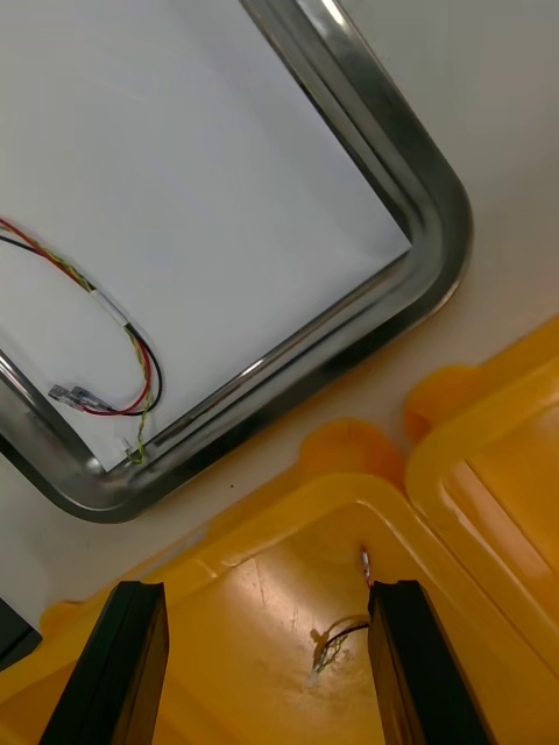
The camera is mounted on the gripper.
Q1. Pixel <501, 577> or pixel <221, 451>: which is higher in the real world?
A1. pixel <501, 577>

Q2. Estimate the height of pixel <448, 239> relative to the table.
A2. 3.1 centimeters

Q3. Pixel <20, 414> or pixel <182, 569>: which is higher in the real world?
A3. pixel <182, 569>

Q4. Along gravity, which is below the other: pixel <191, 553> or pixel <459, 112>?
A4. pixel <459, 112>

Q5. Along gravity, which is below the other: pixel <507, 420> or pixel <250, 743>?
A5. pixel <250, 743>

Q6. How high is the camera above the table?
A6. 22.8 centimeters

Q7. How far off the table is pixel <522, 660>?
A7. 6.5 centimeters

